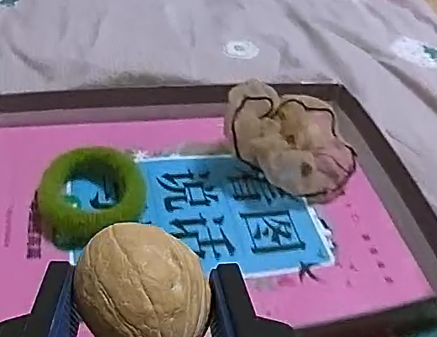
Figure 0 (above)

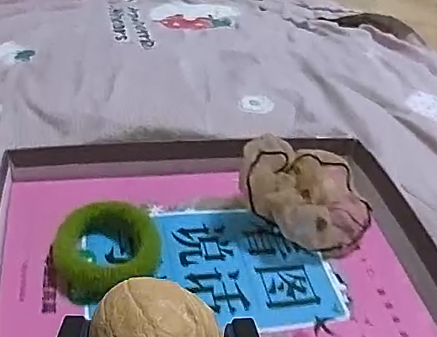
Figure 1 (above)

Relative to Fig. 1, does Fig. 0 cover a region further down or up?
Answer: down
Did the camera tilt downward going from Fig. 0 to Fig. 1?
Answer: no
